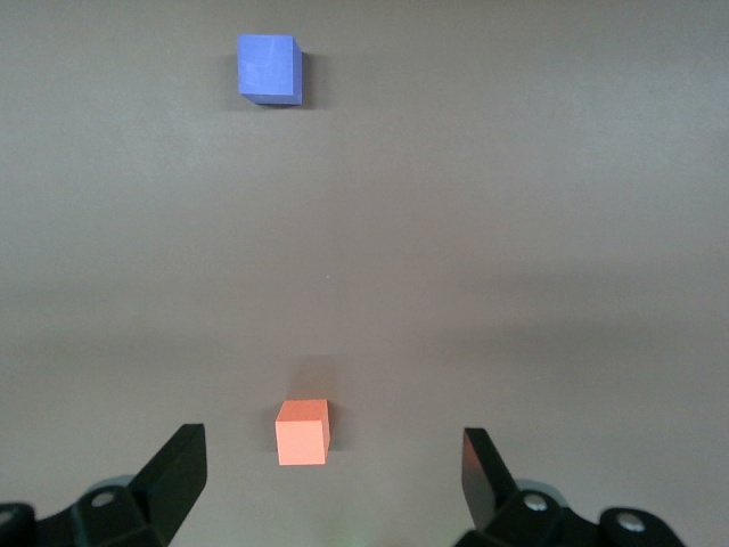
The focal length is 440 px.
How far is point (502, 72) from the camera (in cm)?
52.4
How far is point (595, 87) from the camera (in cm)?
52.6
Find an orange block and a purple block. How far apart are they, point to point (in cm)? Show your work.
Orange block: pixel (303, 431), depth ≈ 56.5 cm
Purple block: pixel (271, 68), depth ≈ 47.1 cm
Difference in the image plane ≈ 42.3 cm
Depth difference = 56.5 - 47.1 = 9.4 cm
Straight-line distance = √(difference in the image plane² + depth difference²) = √(42.3² + 9.4²) = 43.3 cm
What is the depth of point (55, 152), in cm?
54.8
